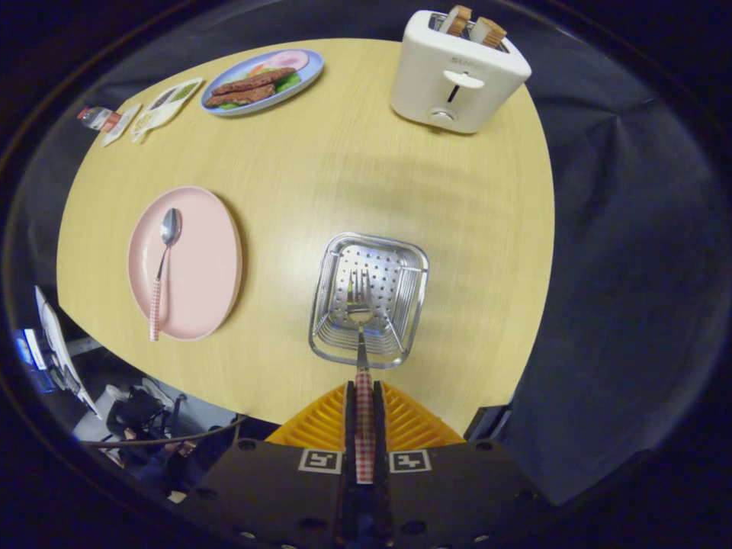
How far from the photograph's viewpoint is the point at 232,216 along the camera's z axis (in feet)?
0.869

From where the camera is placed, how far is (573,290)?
1.139 ft

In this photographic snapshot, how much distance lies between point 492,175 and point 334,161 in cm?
21.0

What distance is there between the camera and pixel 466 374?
284mm

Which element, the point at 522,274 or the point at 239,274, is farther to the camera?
the point at 522,274

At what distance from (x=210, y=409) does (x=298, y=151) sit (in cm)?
170.8

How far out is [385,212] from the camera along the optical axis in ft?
0.901

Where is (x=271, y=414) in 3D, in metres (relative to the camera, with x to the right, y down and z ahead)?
(-0.136, 0.227, 0.275)

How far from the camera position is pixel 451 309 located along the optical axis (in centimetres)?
28.0

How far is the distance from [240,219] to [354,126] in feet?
0.660

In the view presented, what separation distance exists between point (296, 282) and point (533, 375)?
0.447 m

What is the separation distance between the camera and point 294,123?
0.863 ft

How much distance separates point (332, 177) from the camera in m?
0.271

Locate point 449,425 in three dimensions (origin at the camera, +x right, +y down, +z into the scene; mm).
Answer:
(123, 259, 285)

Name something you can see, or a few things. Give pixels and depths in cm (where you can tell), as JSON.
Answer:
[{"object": "pink plate", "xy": [207, 268], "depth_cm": 26.1}, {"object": "fork", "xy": [363, 381]}, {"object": "wooden counter", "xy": [351, 175], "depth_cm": 27.1}, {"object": "spoon", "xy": [162, 268]}, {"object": "open wire cutlery holder", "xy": [336, 336]}]

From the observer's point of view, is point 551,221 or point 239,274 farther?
point 551,221

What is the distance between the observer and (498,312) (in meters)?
0.283

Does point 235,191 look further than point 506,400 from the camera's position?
No
